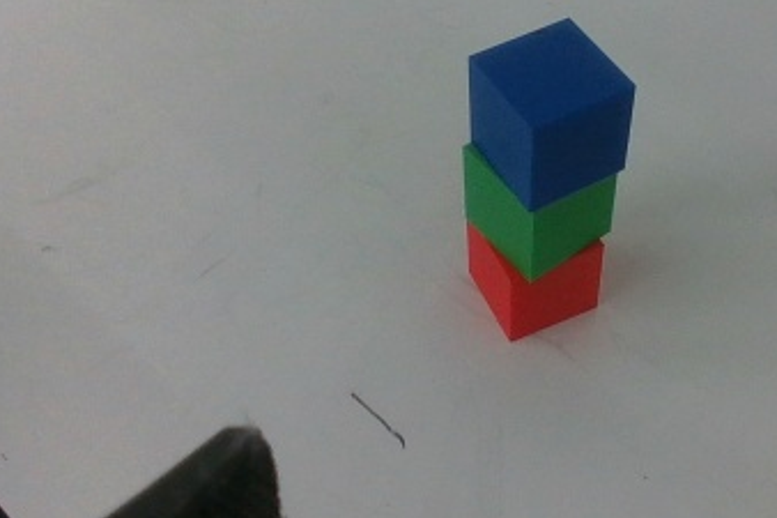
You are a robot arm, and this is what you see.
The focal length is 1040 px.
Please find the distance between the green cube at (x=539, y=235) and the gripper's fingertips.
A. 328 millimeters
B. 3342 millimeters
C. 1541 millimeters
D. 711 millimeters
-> A.
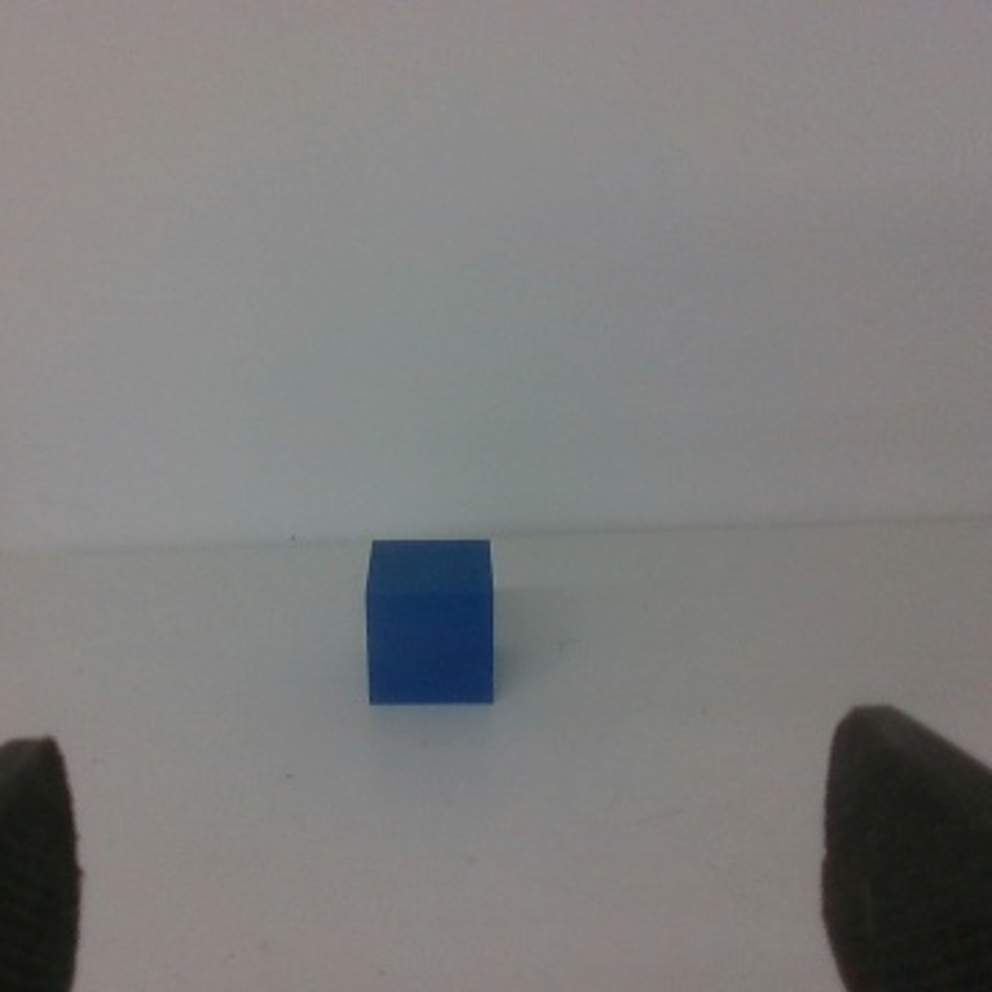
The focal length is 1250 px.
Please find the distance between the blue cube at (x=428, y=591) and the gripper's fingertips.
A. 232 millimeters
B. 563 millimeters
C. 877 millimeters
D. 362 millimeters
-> D.
